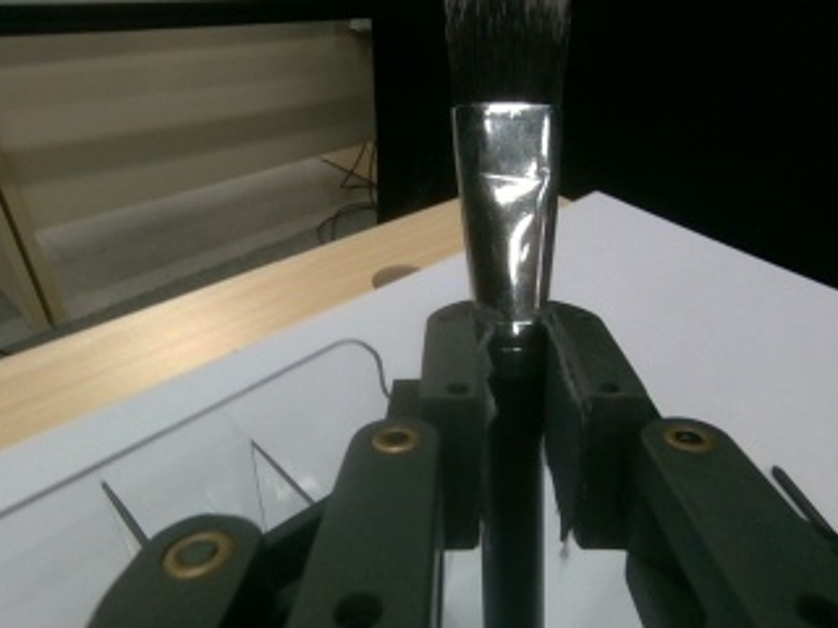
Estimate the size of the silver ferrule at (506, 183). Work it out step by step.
Physical span ≈ 3.3 cm
Edges: (506, 103), (506, 331)
Span in the image = 331 - 103 = 228 px
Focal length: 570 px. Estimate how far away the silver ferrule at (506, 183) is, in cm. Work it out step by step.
Depth = focal length · physical span / span in the image = 570 · 3.3 / 228 = 8.2 cm
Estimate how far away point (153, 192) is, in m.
1.354
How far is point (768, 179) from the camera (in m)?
0.874
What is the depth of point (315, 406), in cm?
19.1
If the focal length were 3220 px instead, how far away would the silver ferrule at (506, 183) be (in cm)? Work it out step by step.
Depth = focal length · physical span / span in the image = 3220 · 3.3 / 228 = 46.6 cm
